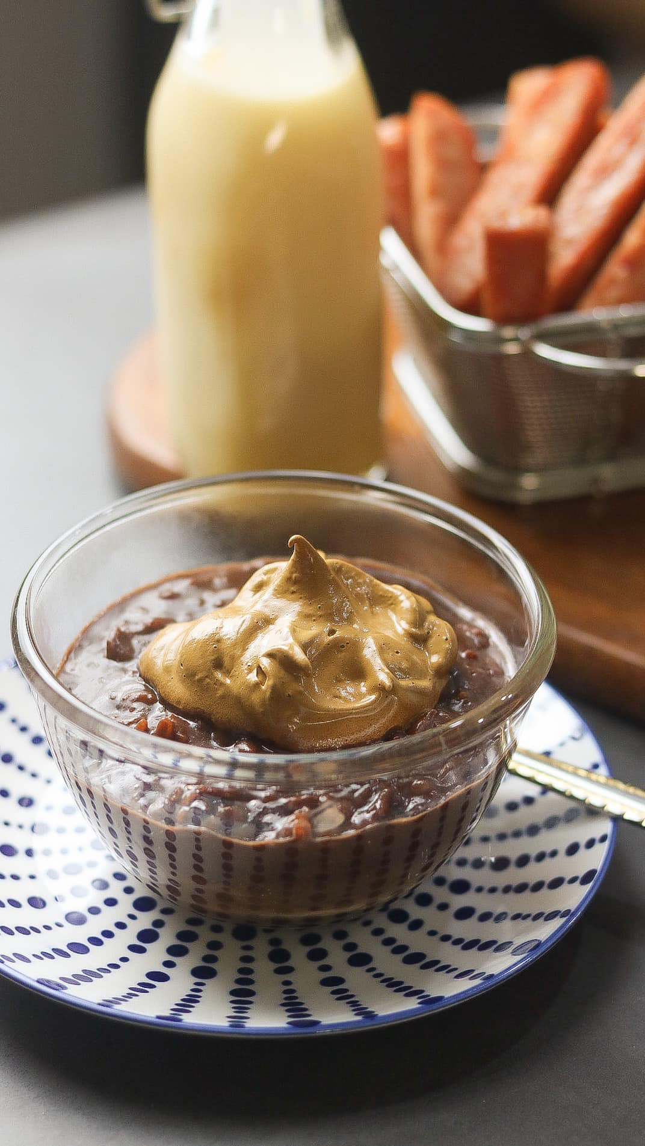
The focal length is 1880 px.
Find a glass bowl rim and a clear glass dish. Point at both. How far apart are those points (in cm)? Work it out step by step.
Glass bowl rim: at (250, 763), depth ≈ 39.6 cm
Clear glass dish: at (195, 784), depth ≈ 40.9 cm
Difference across the image ≈ 1.4 cm
Depth difference = 40.9 − 39.6 = 1.3 cm
Straight-line distance = √(difference across the image² + depth difference²) = √(1.4² + 1.3²) = 1.9 cm
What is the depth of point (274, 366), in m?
0.574
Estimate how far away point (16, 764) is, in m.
0.480
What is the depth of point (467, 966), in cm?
41.9
